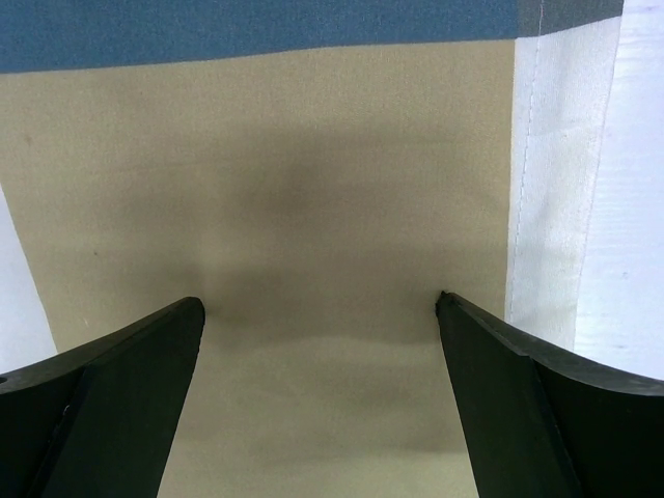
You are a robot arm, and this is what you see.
closer to camera: the spot at pixel 201,169 or the spot at pixel 266,391?
The spot at pixel 201,169.
Estimate the distance between the camera and the spot at pixel 324,63. Roughly is fine.
13 centimetres.
How far does the camera sit from the spot at pixel 396,404? Roughly is fine.
16 centimetres.
Estimate the camera's range to the spot at pixel 142,23. Roughly is fine.
13 centimetres.
At what distance from the camera does the spot at pixel 181,51 appear? Roughly is fine.
13 centimetres.
Give me the range from the camera to the spot at pixel 210,27. Roughly is fine.
13 centimetres.
